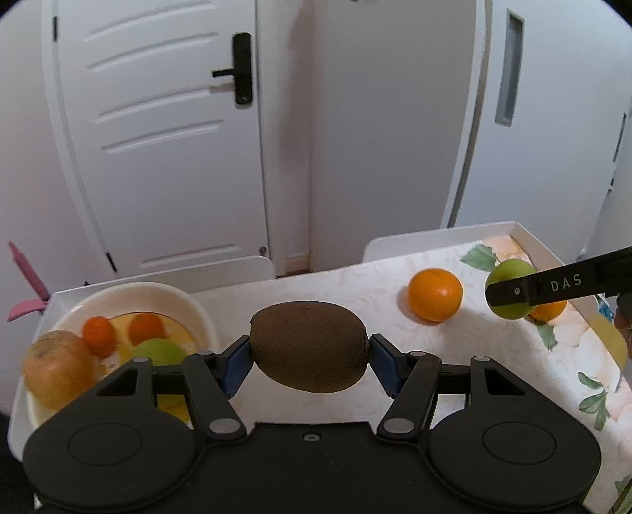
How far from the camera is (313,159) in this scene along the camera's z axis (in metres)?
1.09

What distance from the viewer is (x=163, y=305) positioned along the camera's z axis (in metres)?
0.27

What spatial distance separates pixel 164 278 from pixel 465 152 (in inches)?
17.17

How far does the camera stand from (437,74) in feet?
1.15

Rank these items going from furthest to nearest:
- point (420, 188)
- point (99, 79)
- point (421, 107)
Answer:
1. point (99, 79)
2. point (420, 188)
3. point (421, 107)

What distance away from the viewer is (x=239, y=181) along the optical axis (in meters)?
1.12

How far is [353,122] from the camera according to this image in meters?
0.69

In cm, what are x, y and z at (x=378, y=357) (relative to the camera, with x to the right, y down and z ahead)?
(2.8, 3.6, 12.1)

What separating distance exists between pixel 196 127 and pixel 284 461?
112.7cm

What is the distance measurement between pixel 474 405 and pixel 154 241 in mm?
1341

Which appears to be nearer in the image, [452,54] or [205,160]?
[452,54]

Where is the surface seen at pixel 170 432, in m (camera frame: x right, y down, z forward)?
(-0.032, 0.036, 0.054)

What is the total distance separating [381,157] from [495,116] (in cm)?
29.0

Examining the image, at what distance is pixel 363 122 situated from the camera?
632mm

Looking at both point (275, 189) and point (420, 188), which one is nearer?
point (420, 188)

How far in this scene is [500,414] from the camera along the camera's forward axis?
0.06m

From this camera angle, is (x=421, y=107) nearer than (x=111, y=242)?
Yes

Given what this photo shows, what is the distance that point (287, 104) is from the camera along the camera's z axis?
3.168ft

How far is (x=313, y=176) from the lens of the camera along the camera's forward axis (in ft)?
3.74

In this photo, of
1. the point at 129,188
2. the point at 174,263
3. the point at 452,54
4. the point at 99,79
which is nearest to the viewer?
the point at 452,54

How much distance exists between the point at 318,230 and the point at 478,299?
968mm

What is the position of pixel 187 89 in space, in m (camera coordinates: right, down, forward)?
(-0.439, -0.650, 0.823)

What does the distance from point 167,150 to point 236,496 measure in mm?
1163
